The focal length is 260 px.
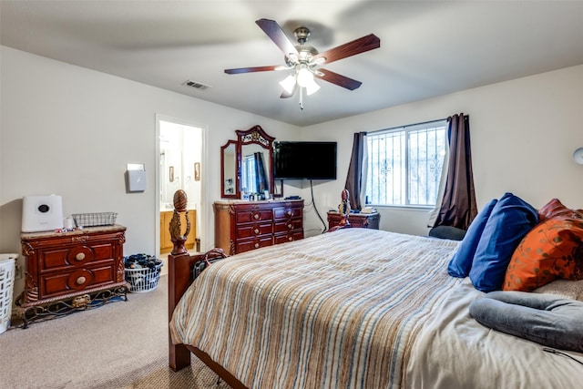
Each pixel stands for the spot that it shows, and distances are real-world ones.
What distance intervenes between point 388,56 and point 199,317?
2730mm

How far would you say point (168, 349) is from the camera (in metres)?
1.85

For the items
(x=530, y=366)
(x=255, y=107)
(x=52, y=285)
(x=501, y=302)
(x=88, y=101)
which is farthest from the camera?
(x=255, y=107)

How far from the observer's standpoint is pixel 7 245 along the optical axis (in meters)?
2.48

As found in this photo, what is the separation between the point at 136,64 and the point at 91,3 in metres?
0.94

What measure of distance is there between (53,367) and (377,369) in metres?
2.15

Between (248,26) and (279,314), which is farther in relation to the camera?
(248,26)

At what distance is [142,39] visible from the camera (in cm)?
227

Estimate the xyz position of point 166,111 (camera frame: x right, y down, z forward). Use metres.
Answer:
(-1.67, -1.10, 3.49)

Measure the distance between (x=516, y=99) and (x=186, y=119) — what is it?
165 inches

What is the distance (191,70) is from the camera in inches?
113

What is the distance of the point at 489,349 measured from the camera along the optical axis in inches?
30.5

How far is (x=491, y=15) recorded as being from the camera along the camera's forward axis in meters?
1.94

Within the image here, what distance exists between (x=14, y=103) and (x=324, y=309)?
132 inches

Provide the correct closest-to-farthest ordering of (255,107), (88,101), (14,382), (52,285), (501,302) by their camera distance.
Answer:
(501,302)
(14,382)
(52,285)
(88,101)
(255,107)

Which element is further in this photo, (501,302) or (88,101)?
(88,101)

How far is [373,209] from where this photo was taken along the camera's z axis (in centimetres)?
419

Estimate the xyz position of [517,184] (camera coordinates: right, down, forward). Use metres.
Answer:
(2.68, -0.12, 3.11)

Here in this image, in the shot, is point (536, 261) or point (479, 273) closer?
point (536, 261)

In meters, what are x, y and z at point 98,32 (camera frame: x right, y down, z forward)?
(-1.59, -1.34, 2.16)

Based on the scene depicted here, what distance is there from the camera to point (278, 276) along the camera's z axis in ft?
4.45

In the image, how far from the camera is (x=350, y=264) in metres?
1.63

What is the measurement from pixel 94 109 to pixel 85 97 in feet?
0.47
